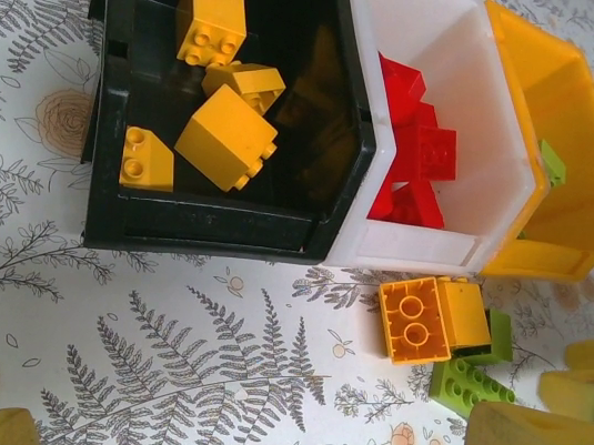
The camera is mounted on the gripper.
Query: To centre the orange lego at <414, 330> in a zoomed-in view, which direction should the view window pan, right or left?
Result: Right.
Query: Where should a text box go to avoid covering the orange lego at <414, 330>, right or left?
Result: Left.
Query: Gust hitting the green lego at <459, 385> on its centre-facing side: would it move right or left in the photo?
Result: Right.
